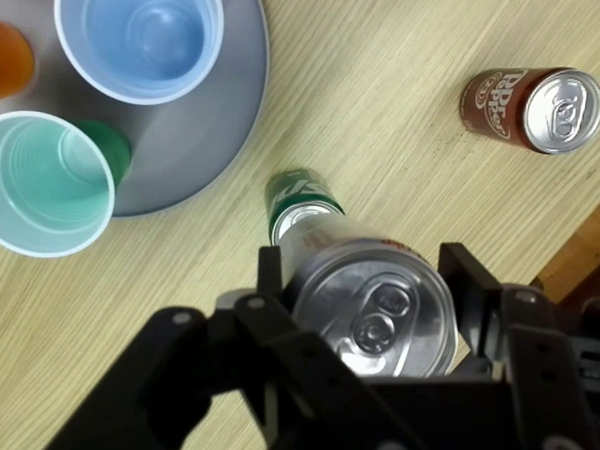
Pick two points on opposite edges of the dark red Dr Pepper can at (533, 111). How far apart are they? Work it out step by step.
Physical span ≈ 5.5 cm
Edges: (533, 68), (533, 149)
Apparent span = 149 − 68 = 81 px
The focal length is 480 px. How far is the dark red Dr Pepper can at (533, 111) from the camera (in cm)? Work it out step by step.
Distance from the camera = focal length × physical span ÷ apparent span = 480 × 5.5 ÷ 81 = 32.6 cm
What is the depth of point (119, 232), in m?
0.43
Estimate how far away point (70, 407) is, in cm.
48.8
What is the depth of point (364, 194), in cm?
43.3
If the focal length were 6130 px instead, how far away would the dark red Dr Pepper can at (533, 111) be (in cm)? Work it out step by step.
Distance from the camera = focal length × physical span ÷ apparent span = 6130 × 5.5 ÷ 81 = 416.2 cm
